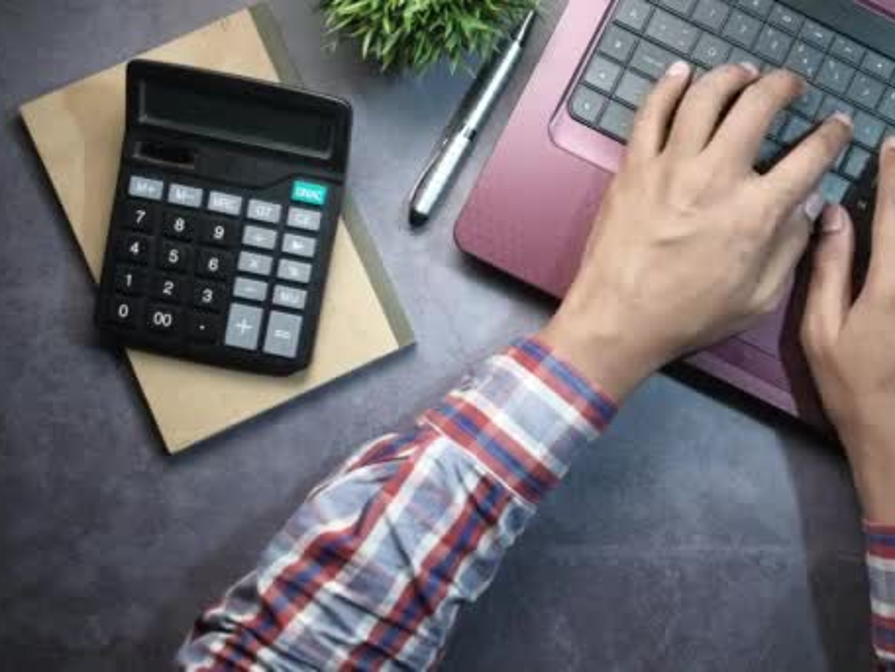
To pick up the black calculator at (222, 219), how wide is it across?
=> 118 millimetres
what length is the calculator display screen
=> 104 millimetres
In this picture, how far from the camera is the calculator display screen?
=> 859 millimetres
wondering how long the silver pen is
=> 134 millimetres
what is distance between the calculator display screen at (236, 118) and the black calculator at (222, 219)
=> 53 millimetres
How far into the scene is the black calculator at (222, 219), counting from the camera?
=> 858 millimetres
